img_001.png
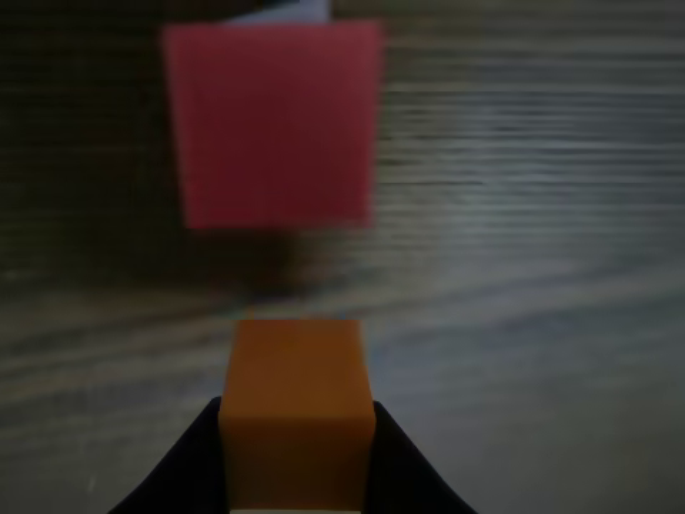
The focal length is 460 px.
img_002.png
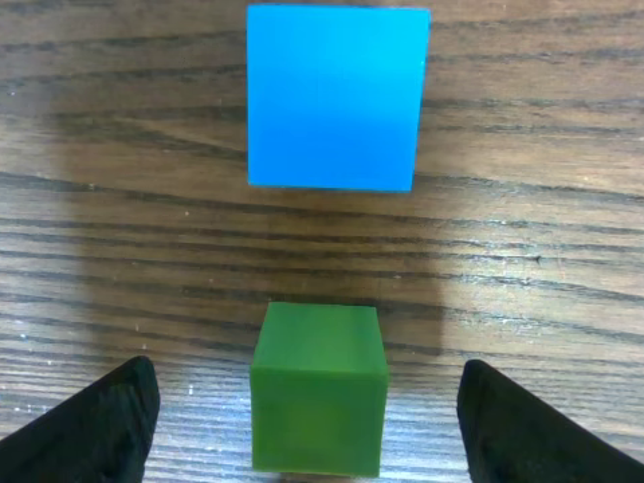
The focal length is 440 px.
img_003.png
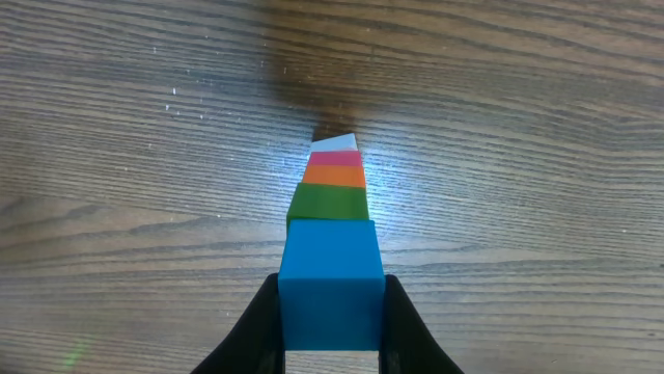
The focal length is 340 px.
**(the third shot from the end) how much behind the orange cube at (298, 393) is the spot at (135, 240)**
3.4 cm

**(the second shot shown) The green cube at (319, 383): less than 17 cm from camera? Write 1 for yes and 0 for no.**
1

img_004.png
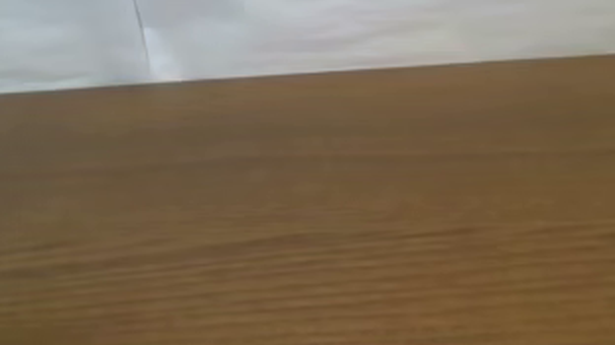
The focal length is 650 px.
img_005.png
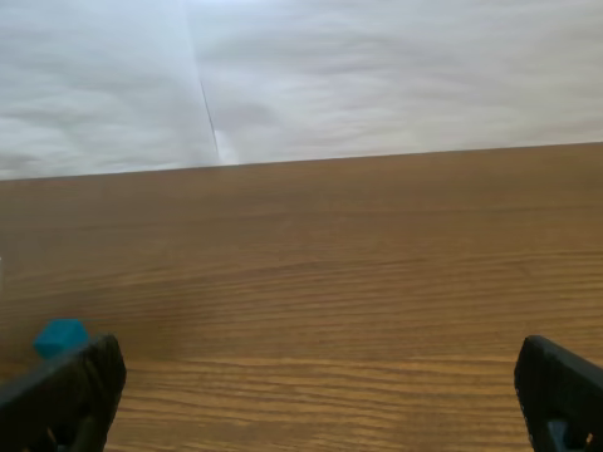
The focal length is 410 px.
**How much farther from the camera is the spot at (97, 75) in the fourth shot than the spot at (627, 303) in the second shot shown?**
56.8 cm

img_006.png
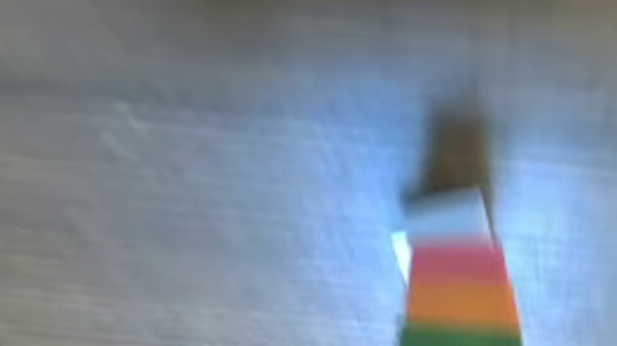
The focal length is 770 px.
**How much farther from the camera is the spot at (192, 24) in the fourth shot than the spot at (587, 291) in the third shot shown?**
39.9 cm

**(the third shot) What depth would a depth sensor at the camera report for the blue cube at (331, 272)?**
8.5 cm

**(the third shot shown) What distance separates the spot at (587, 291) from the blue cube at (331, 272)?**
23.6 cm

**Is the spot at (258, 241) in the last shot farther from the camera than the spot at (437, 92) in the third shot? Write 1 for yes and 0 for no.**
1

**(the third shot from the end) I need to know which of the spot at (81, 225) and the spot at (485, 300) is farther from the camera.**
the spot at (81, 225)

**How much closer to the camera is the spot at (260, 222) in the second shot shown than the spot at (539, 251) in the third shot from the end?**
28.5 cm

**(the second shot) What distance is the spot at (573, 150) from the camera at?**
9.3 cm

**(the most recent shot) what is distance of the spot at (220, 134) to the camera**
23.1 cm

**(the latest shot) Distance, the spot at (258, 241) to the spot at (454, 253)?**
6.6 cm

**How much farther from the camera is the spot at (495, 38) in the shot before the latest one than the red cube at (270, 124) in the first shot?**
44.7 cm

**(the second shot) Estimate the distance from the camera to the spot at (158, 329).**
10.7 cm

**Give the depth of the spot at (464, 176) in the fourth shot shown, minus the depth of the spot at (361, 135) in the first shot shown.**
38.2 cm

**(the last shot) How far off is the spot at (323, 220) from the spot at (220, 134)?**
3.9 cm

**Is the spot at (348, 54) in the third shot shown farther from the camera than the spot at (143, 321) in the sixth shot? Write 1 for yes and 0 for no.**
0

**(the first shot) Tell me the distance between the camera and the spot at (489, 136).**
11.5 cm

